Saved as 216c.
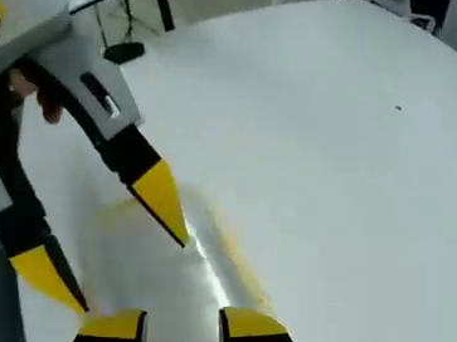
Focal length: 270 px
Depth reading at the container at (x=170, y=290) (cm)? roughly 22.1 centimetres
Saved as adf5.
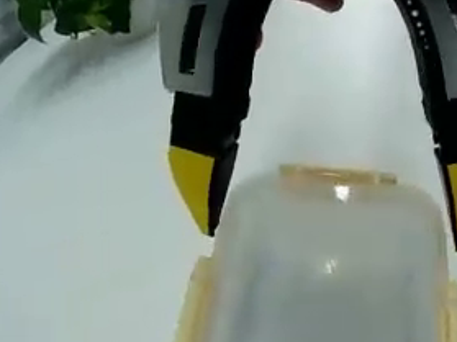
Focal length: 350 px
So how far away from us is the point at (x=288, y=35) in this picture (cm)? roughly 47.8 centimetres
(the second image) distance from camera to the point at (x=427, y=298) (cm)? roughly 18.0 centimetres
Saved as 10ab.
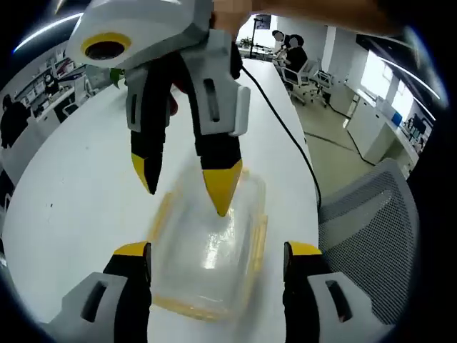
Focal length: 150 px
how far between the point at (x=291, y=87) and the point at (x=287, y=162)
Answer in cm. roughly 284.8 centimetres
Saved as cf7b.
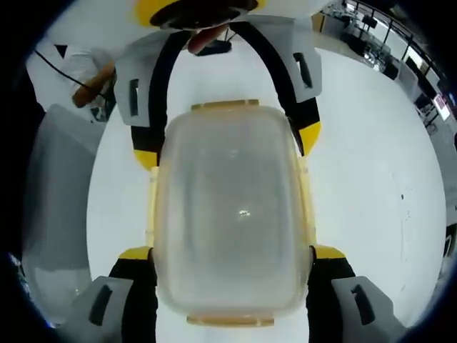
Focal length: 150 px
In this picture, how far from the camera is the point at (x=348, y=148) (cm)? roughly 18.0 centimetres
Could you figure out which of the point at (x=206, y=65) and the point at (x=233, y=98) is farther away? the point at (x=206, y=65)
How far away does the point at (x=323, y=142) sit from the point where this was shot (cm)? roughly 18.6 centimetres
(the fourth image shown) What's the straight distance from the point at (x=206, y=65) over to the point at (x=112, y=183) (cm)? roughly 30.8 centimetres
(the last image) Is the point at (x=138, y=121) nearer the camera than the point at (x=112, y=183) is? yep
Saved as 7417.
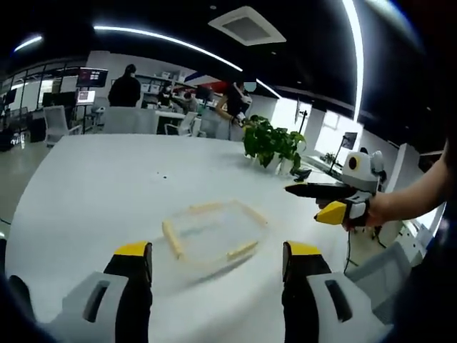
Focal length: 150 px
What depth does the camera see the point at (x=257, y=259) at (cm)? roughly 26.0 centimetres
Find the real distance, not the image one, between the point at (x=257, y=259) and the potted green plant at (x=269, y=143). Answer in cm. roughly 60.0 centimetres
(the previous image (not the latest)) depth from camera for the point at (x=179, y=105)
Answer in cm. roughly 23.1 centimetres
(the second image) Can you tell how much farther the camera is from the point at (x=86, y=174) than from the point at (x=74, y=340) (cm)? roughly 13.0 centimetres
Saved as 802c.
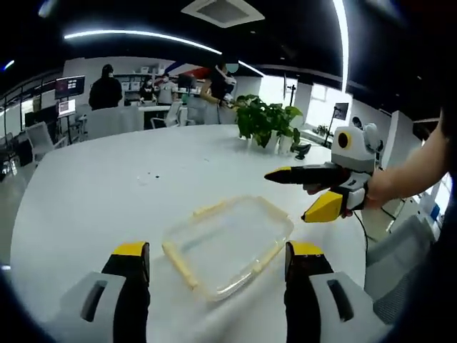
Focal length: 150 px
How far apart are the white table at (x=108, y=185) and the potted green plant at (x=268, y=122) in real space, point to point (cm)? roughly 67.7 centimetres
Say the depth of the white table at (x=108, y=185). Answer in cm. roughly 31.6 centimetres
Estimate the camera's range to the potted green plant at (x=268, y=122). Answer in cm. roughly 66.0 centimetres
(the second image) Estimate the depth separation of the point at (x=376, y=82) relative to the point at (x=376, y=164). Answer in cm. roughly 8.7 centimetres
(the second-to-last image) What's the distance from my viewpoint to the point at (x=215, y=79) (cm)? roughly 475.2 centimetres
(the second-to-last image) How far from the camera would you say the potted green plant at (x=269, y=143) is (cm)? roughly 73.8 centimetres
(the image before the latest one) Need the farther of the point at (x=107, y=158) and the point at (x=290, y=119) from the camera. the point at (x=290, y=119)
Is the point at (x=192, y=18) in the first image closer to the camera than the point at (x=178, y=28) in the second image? nope
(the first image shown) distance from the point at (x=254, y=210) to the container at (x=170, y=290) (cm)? roughly 11.4 centimetres
